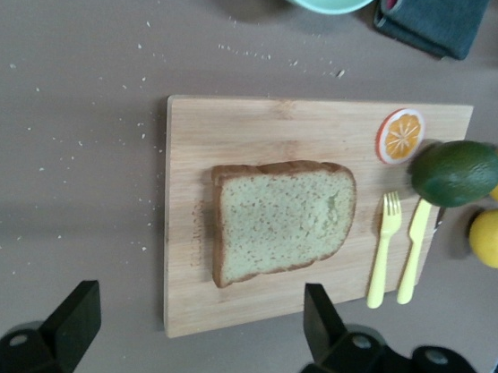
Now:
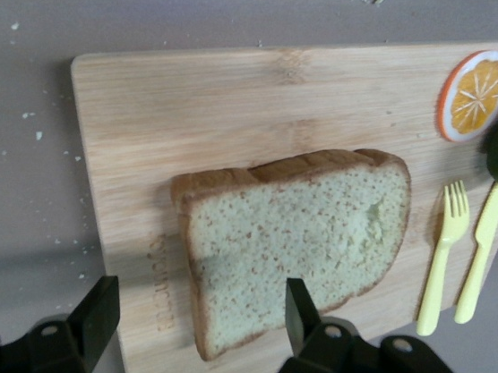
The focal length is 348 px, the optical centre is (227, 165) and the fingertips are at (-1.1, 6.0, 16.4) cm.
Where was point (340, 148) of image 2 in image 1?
[313, 160]
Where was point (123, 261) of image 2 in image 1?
[177, 214]
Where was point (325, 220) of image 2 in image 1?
[300, 202]
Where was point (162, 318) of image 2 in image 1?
[194, 257]
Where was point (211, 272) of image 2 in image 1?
[229, 225]
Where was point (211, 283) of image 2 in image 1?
[229, 233]
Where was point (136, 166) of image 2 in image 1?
[194, 158]
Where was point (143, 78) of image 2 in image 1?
[205, 110]
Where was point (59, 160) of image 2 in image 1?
[150, 151]
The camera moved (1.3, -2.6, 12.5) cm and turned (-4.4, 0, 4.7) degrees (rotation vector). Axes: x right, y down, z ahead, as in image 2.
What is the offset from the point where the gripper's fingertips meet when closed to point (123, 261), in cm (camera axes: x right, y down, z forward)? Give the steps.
In image 1: (177, 214)
Lens distortion: small
With the camera's turn undone = (177, 214) rotated by (4.4, 0, -4.7) degrees = (180, 191)
Disparity in y = 191 - 261 = -70 px
Pixels from centre = 191 - 165 = 26 px
Depth = (focal length * move down - pixels from centre * move ahead) / disparity = (348 * (-2.6) - 26 * 12.5) / (-70) = (-904.8 - 325) / (-70) = -1229.8 / (-70) = 17.6 cm
Right of the camera = (x - centre x) * depth / focal length = (123 - 227) * 17.6 / 348 = -5.3 cm
Down from the camera = (y - centre y) * depth / focal length = (261 - 165) * 17.6 / 348 = 4.9 cm
From the fingertips = (right, down, depth) - fingertips = (-5.3, 4.9, 17.6) - (-1.1, 6.0, 16.4) = (-4.2, -1.1, 1.2) cm
Between the fingers? maybe
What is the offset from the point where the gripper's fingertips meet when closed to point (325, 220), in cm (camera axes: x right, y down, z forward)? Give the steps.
In image 1: (300, 202)
Lens distortion: small
With the camera's turn undone = (300, 202) rotated by (4.4, 0, -4.7) degrees = (301, 169)
Disparity in y = 169 - 220 = -51 px
Pixels from centre = 169 - 165 = 4 px
Depth = (focal length * move down - pixels from centre * move ahead) / disparity = (348 * (-2.6) - 4 * 12.5) / (-51) = (-904.8 - 50) / (-51) = -954.8 / (-51) = 18.7 cm
Right of the camera = (x - centre x) * depth / focal length = (325 - 227) * 18.7 / 348 = 5.3 cm
Down from the camera = (y - centre y) * depth / focal length = (220 - 165) * 18.7 / 348 = 3.0 cm
From the fingertips = (right, down, depth) - fingertips = (5.3, 3.0, 18.7) - (-1.1, 6.0, 16.4) = (6.4, -3.0, 2.3) cm
Between the fingers? no
